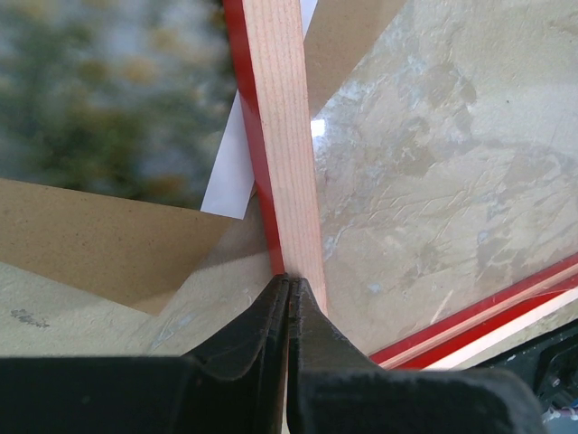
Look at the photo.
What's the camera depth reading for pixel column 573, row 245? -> 27.0 cm
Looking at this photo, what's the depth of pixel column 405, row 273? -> 20.8 cm
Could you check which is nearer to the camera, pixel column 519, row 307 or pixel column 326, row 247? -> pixel column 326, row 247
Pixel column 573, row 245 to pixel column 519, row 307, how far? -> 6.1 cm
